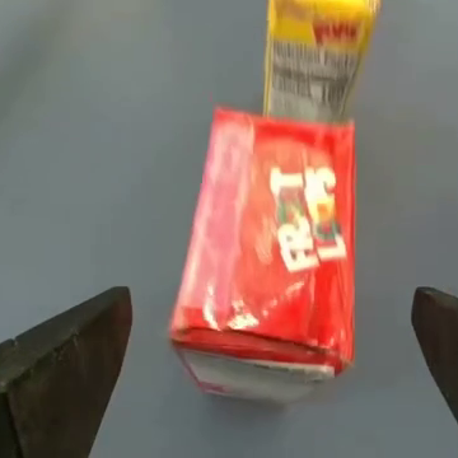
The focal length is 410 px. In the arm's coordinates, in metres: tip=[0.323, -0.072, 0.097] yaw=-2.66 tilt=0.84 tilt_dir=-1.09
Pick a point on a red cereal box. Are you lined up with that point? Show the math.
Red cereal box: pixel (262, 323)
Spot straight below the gripper: (274, 305)
Gap right in the picture ≈ -0.004 m
Gap up in the picture ≈ -0.007 m
Picture right, in the arm's axes = (cos(yaw), sin(yaw)) = (cos(-2.66), sin(-2.66)) = (-0.886, -0.463)
Picture up, in the arm's axes = (-sin(yaw), cos(yaw)) = (0.463, -0.886)
Move = gap right × picture right + gap up × picture up = -0.004 × (-0.886, -0.463) + (-0.007) × (0.463, -0.886) = (0.000, 0.008) m
Target = tip + move = (0.323, -0.072) + (0.000, 0.008) = (0.323, -0.064) m
Distance to move = √(0.000² + 0.008²) = 0.008 m
Lined up (within 0.02 m)? 0.008 < 0.02, so yes
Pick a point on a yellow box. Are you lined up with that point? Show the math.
Yellow box: pixel (318, 29)
Spot straight below the gripper: (274, 305)
Gap right in the picture ≈ 0.022 m
Gap up in the picture ≈ 0.109 m
Picture right, in the arm's axes = (cos(yaw), sin(yaw)) = (cos(-2.66), sin(-2.66)) = (-0.886, -0.463)
Picture up, in the arm's axes = (-sin(yaw), cos(yaw)) = (0.463, -0.886)
Move = gap right × picture right + gap up × picture up = 0.022 × (-0.886, -0.463) + 0.109 × (0.463, -0.886) = (0.031, -0.107) m
Target = tip + move = (0.323, -0.072) + (0.031, -0.107) = (0.354, -0.179) m
Distance to move = √(0.031² + (-0.107)²) = 0.111 m
Lined up (within 0.02 m)? 0.111 ≥ 0.02, so no
